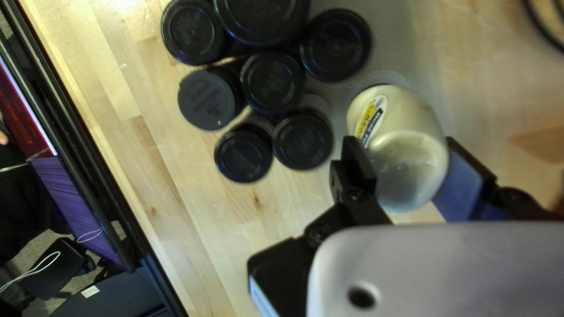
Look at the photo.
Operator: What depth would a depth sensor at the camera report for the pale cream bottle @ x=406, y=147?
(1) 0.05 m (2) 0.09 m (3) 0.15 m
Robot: 3
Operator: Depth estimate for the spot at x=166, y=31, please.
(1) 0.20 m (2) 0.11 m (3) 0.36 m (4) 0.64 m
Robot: 1
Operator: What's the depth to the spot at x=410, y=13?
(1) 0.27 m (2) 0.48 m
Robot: 1
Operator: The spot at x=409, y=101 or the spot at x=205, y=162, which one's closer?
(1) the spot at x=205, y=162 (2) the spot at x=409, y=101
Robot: 2
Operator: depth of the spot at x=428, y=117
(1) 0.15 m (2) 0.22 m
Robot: 1
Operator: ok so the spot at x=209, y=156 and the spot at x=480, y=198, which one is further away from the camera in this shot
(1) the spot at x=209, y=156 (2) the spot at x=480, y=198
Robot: 1
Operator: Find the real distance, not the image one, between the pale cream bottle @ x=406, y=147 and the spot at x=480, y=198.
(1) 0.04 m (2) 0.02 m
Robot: 1
